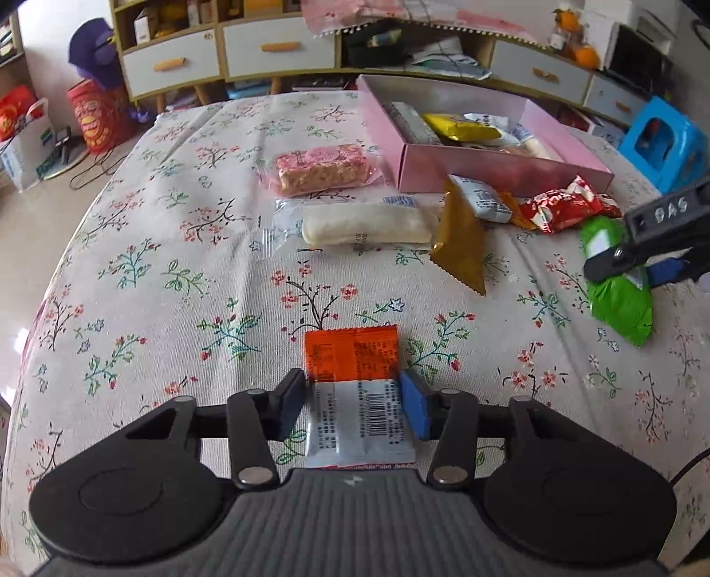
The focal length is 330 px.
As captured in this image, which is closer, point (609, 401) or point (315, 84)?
point (609, 401)

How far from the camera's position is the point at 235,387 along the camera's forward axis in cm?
16.0

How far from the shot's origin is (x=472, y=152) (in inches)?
8.99

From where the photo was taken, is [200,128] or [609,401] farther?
[200,128]

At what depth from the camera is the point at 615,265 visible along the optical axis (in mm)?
164

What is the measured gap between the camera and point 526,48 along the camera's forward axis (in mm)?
790

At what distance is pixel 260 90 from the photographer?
38.19 inches

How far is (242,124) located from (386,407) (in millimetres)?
351

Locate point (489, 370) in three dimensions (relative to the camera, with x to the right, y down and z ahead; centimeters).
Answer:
(7.6, 3.8, 16.8)

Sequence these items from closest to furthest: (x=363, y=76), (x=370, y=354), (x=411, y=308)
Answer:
(x=370, y=354), (x=411, y=308), (x=363, y=76)

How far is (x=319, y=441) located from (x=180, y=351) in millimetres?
98

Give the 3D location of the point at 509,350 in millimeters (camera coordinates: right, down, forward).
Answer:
(92, 28, 176)

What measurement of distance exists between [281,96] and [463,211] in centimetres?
32.2

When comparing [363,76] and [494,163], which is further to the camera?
[363,76]

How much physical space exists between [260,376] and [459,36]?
135.3cm

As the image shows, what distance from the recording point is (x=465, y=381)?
0.164 m

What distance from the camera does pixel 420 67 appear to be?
89.3cm

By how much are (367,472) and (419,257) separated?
17.3cm

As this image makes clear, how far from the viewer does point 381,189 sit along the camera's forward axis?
25.8 centimetres

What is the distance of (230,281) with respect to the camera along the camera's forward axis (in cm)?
20.0

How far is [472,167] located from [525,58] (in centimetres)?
110.6

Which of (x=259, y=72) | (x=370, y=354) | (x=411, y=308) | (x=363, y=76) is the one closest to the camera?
(x=370, y=354)

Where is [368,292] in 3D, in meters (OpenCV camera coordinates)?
(0.010, -0.006, 0.198)
